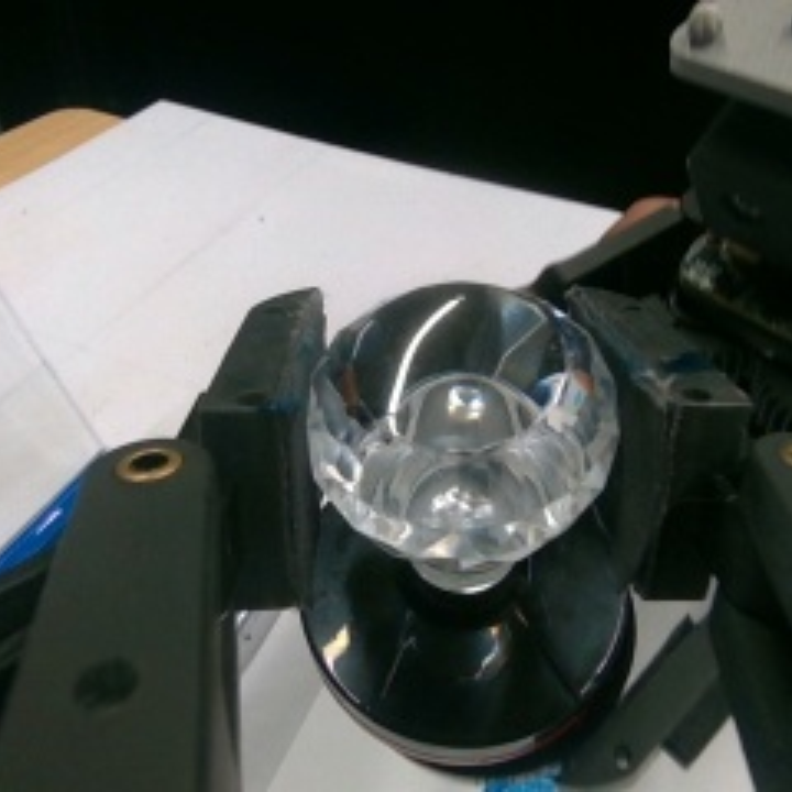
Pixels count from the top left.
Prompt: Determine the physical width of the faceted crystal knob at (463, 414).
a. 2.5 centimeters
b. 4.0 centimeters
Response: b. 4.0 centimeters

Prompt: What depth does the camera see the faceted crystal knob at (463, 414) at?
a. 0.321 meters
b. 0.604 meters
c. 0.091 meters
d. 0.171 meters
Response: c. 0.091 meters

